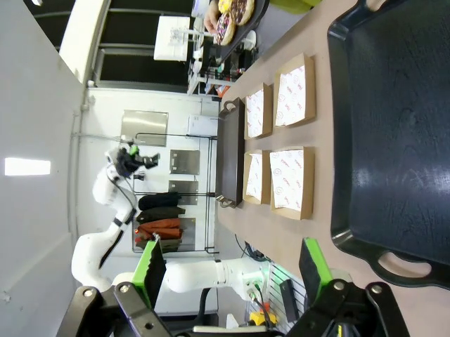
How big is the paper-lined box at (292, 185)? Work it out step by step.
True size: about 15.1 cm
Edges: (292, 147), (292, 218)
Size in pixels = 218 - 147 = 71 px
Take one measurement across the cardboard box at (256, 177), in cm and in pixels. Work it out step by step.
True size: about 15.0 cm
Edges: (256, 204), (258, 150)
Size in pixels = sqrt((258 - 256)^2 + (204 - 150)^2) = 54 px
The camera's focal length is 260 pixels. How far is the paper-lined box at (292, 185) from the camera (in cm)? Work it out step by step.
Distance = focal length * true size / size in pixels = 260 * 15.1 / 71 = 55.3 cm
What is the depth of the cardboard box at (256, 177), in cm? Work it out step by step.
Distance = focal length * true size / size in pixels = 260 * 15.0 / 54 = 72.2 cm
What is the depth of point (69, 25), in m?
3.38
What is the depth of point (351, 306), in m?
0.08
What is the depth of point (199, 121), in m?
4.31
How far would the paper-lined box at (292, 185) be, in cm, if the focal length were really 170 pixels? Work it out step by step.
Distance = focal length * true size / size in pixels = 170 * 15.1 / 71 = 36.2 cm
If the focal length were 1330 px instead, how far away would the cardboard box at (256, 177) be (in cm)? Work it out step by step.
Distance = focal length * true size / size in pixels = 1330 * 15.0 / 54 = 369.4 cm
